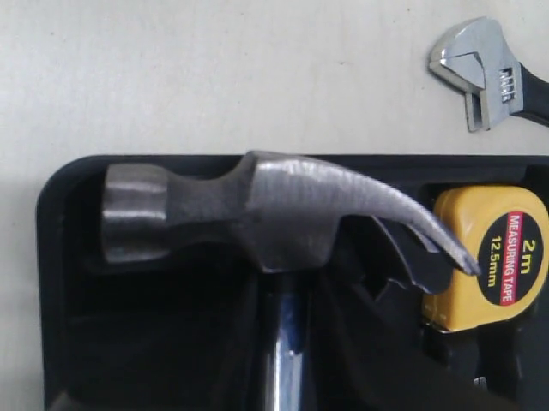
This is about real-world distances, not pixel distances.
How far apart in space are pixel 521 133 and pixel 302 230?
0.193 metres

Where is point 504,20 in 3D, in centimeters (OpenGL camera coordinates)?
(12.0, 8.7, -22.2)

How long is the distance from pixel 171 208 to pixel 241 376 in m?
0.036

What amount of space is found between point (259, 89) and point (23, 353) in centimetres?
11.4

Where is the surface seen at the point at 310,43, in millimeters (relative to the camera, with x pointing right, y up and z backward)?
(14, 57, -165)

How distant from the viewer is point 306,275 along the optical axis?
103 mm

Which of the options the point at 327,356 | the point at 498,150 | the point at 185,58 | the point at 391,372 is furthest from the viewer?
the point at 498,150

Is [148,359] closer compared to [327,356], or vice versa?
[148,359]

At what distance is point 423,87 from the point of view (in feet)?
0.646

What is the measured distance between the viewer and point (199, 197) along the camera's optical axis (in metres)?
0.089

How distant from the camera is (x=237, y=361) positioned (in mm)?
75

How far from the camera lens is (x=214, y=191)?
0.090 m

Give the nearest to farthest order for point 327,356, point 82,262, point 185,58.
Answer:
point 327,356, point 82,262, point 185,58

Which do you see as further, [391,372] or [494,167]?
[494,167]

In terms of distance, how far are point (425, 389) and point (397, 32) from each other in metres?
0.163

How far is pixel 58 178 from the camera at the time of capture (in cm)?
10.8

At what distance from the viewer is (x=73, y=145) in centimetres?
12.8

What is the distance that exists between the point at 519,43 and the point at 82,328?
0.805 ft

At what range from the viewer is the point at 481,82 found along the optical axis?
20.6cm

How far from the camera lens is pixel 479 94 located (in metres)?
0.209

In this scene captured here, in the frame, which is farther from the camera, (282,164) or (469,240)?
(469,240)

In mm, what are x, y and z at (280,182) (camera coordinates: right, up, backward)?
(2, 1, -90)
